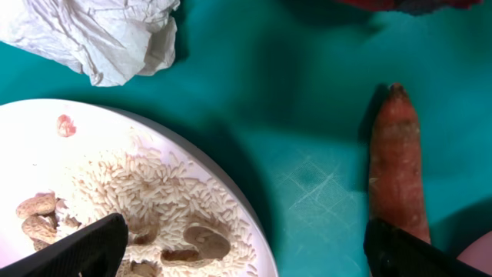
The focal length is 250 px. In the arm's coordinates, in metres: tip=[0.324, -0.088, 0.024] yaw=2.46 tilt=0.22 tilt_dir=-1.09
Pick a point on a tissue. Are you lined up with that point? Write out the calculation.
Tissue: pixel (108, 38)
Spot straight below the gripper: (256, 188)
Offset right in the picture ≈ -0.041 m
Offset up in the picture ≈ 0.066 m
Picture right, in the arm's axes = (cos(yaw), sin(yaw)) = (cos(2.46), sin(2.46)) = (-0.777, 0.630)
Picture up, in the arm's axes = (-sin(yaw), cos(yaw)) = (-0.630, -0.777)
Move = offset right × picture right + offset up × picture up = -0.041 × (-0.777, 0.630) + 0.066 × (-0.630, -0.777) = (-0.010, -0.077) m
Target = tip + move = (0.324, -0.088) + (-0.010, -0.077) = (0.314, -0.165) m
Length of the move = √((-0.010)² + (-0.077)²) = 0.078 m
Lined up (within 0.02 m)? 0.078 ≥ 0.02, so no
